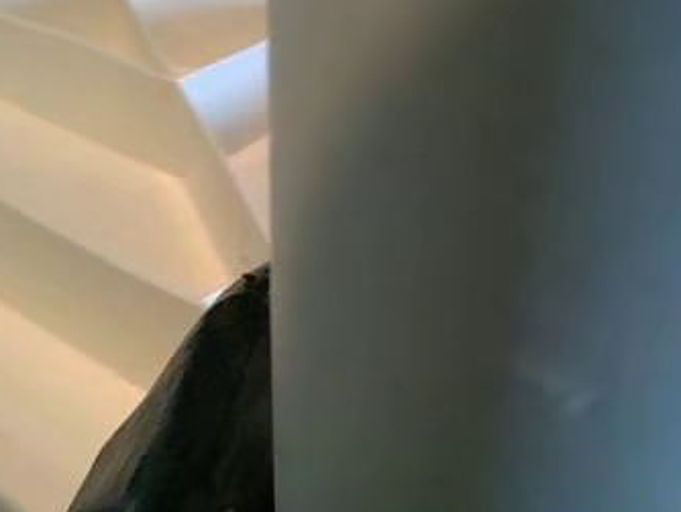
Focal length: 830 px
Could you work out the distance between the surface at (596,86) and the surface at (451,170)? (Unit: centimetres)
1.0cm
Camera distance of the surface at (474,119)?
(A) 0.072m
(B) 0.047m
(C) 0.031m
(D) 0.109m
(B)
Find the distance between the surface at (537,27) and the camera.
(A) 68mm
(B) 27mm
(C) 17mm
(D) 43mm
(D)
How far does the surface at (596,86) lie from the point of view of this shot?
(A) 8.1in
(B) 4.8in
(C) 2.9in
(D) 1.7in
(D)
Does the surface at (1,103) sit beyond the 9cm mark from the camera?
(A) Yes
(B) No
(A)
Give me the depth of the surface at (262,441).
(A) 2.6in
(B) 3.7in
(A)
